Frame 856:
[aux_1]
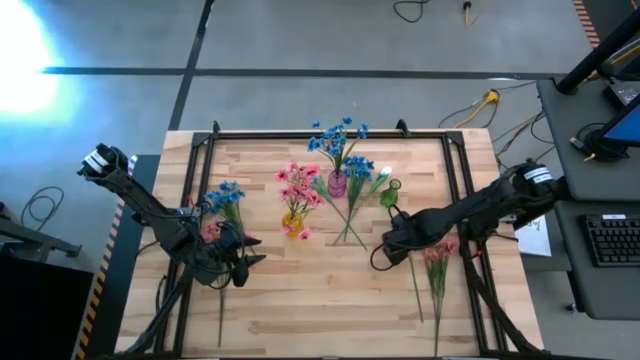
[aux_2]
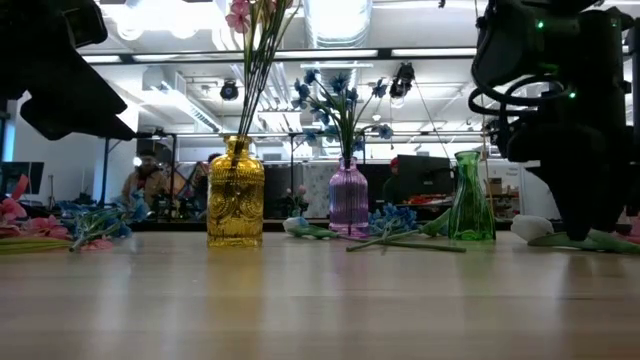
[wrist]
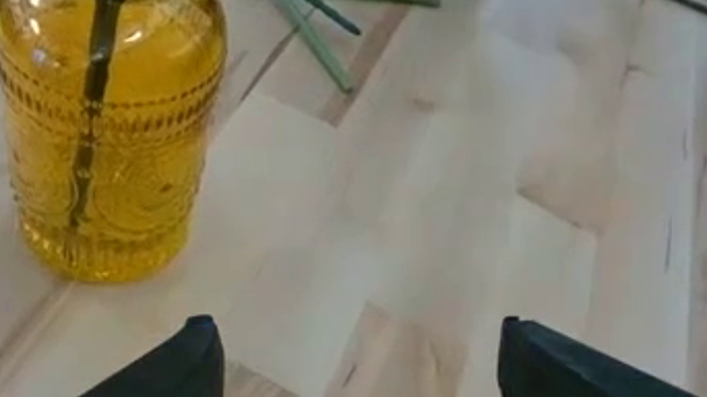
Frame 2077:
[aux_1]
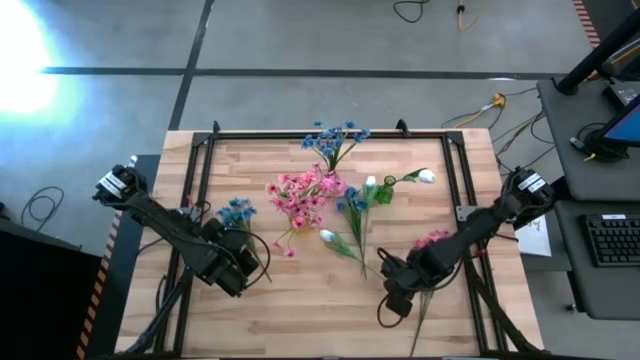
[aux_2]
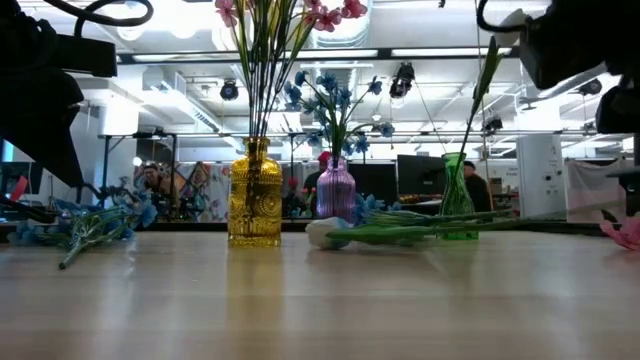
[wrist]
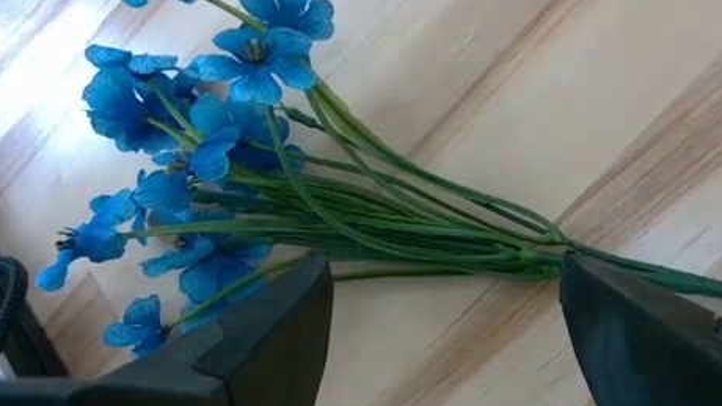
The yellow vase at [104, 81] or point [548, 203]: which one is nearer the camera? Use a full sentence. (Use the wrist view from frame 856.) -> The yellow vase at [104, 81] and point [548, 203] differ in depth, and the closer of them is the yellow vase at [104, 81].
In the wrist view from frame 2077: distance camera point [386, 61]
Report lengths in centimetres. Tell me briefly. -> The distance from the camera to point [386, 61] is 20.1 centimetres.
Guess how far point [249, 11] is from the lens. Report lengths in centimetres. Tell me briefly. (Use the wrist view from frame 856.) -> The distance from the camera to point [249, 11] is 34.8 centimetres.
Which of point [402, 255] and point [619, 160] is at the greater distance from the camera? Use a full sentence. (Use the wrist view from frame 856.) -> From the camera's viewpoint, the farther of point [402, 255] and point [619, 160] is point [619, 160].
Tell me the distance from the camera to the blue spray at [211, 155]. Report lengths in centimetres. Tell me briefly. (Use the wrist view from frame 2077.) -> The depth of the blue spray at [211, 155] is 17.1 centimetres.
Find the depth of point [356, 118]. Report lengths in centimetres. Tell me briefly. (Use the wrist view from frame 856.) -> The camera is separated from point [356, 118] by 32.1 centimetres.
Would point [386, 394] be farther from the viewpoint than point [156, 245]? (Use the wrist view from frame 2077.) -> no
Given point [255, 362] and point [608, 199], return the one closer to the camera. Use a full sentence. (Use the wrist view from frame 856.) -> Out of point [255, 362] and point [608, 199], closest to the camera is point [255, 362].
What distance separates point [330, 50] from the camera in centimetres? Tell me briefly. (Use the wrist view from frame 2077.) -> The distance between the lens and point [330, 50] is 21.1 centimetres.
